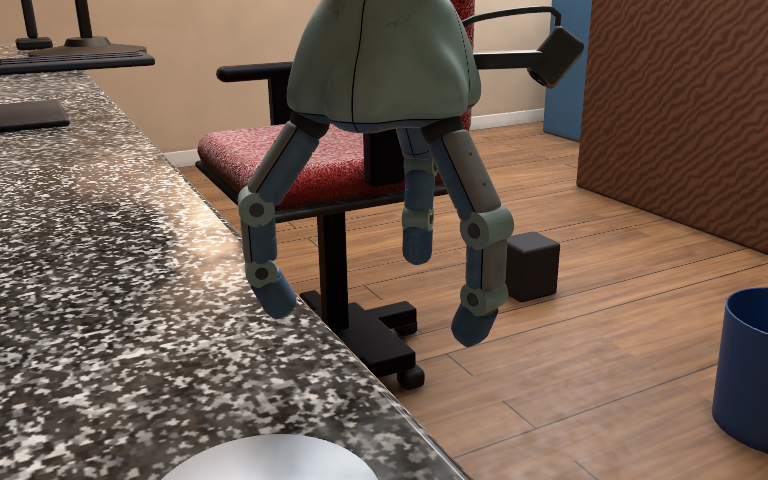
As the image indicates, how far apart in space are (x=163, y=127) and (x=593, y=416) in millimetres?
2874

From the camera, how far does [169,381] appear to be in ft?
1.258

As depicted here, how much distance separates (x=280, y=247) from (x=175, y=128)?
1445 millimetres

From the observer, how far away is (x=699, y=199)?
2.799m

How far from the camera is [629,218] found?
2995 millimetres

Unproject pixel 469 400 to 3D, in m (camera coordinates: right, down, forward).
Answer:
(0.210, 0.394, 1.740)

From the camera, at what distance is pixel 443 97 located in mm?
311

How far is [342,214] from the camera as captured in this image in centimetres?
177.2

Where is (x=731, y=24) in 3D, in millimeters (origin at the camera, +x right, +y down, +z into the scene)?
(1247, -773, 2546)

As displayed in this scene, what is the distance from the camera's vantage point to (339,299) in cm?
184.7

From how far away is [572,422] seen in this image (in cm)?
165.1

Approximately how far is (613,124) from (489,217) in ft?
9.940

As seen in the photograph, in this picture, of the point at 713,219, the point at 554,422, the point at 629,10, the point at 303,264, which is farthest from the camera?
the point at 629,10

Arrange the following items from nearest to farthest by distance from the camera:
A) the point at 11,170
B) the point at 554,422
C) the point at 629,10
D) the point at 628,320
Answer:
the point at 11,170 → the point at 554,422 → the point at 628,320 → the point at 629,10

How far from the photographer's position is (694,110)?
2.748m

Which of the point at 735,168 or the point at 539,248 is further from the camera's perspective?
the point at 735,168

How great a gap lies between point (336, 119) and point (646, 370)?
5.737ft

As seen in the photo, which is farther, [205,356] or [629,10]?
[629,10]

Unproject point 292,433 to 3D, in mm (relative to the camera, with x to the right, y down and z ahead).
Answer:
(-44, 92, 339)

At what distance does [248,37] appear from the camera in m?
3.839

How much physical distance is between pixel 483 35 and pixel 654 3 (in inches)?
69.97

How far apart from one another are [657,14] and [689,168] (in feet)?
2.056

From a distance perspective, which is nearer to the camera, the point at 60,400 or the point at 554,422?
the point at 60,400
